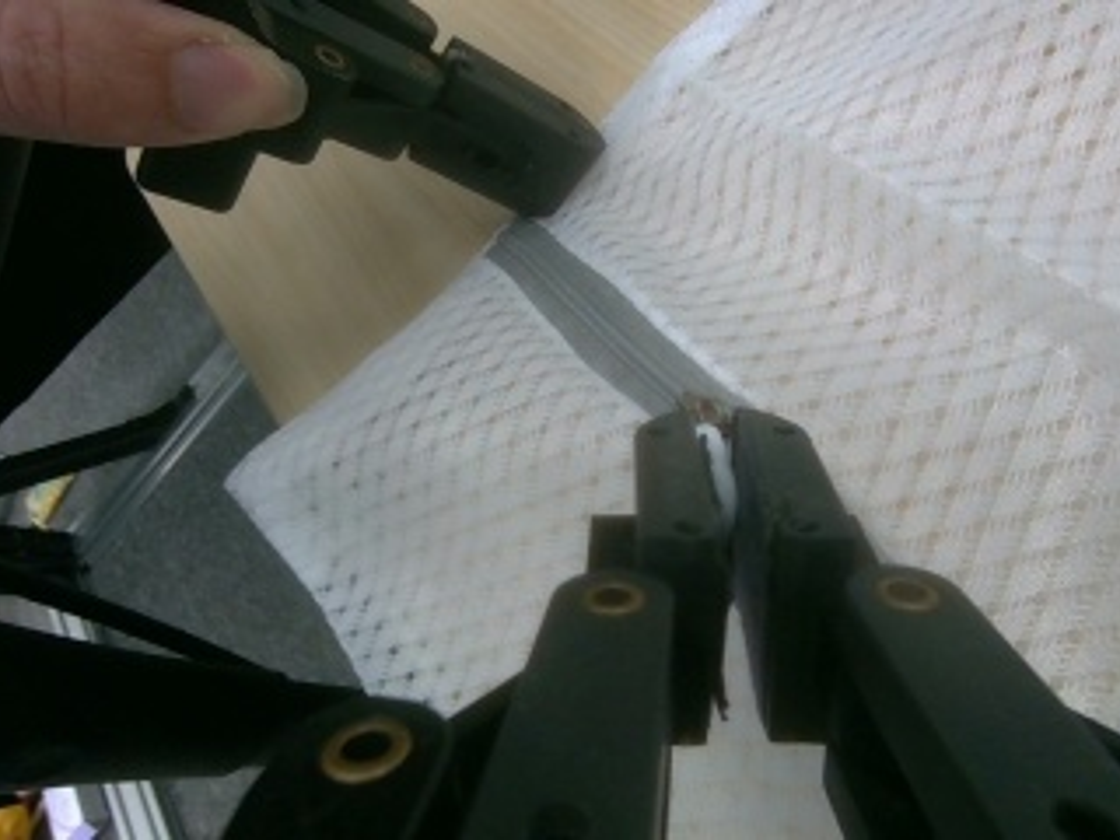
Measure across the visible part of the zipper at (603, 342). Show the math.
True span ≈ 1.7 cm
Edge pixels: (585, 363), (636, 306)
Span in the image = √((636 − 585)² + (363 − 306)²) = 76 px
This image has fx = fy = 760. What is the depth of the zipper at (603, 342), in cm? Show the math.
Distance = focal length × true span ÷ span in the image = 760 × 1.7 ÷ 76 = 17.0 cm
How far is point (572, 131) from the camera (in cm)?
17.2
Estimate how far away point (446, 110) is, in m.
0.15
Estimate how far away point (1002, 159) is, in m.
0.15
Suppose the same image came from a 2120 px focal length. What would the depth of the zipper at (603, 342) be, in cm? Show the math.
Distance = focal length × true span ÷ span in the image = 2120 × 1.7 ÷ 76 = 47.4 cm
